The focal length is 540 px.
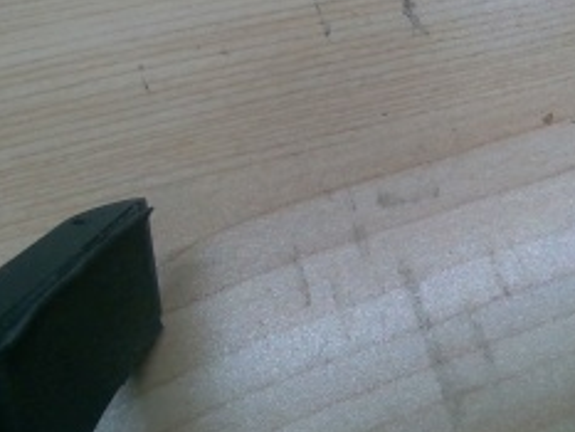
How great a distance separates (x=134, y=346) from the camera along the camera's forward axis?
0.086m

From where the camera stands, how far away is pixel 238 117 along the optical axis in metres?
0.119

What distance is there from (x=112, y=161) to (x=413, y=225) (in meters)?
0.064

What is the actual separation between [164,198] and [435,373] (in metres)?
0.063

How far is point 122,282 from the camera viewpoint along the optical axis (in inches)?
3.18

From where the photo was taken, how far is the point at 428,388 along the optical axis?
0.092 meters

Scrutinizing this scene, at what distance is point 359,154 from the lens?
11.1 cm

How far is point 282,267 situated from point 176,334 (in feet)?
0.073

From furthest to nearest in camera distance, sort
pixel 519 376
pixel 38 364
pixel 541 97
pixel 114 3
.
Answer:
pixel 114 3 → pixel 541 97 → pixel 519 376 → pixel 38 364

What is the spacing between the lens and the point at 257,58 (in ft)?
0.408

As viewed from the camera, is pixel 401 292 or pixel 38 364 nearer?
pixel 38 364

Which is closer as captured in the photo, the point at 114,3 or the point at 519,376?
the point at 519,376

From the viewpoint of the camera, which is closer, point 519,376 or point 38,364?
point 38,364

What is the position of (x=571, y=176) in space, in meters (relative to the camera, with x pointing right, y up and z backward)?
(0.058, 0.008, -0.103)

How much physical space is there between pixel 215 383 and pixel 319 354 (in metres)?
0.019

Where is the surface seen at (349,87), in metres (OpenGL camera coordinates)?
(0.014, 0.029, -0.118)

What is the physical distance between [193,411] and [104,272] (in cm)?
3.3

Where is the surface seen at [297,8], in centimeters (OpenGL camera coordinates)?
(0.3, 5.1, -12.9)

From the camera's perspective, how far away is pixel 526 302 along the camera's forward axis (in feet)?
0.311

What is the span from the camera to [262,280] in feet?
0.339

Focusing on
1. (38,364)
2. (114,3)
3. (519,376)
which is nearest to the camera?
(38,364)

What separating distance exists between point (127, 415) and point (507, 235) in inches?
2.98

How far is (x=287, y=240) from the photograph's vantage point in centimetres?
10.6
